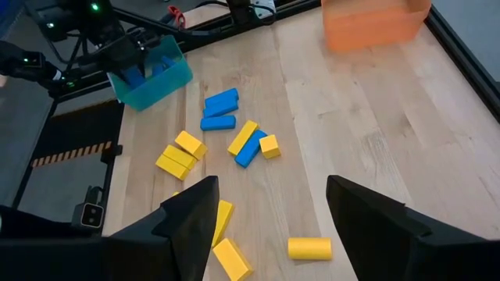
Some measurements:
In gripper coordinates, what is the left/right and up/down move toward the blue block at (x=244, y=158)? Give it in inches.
Left 0.9 inches, down 5.4 inches
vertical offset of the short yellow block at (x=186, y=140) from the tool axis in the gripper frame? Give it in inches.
Down 4.8 inches
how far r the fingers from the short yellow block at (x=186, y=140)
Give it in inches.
Roughly 16.7 inches
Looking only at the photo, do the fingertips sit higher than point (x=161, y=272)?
Yes
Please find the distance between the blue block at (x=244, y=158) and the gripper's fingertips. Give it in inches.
Roughly 14.1 inches
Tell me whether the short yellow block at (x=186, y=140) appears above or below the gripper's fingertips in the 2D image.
Above
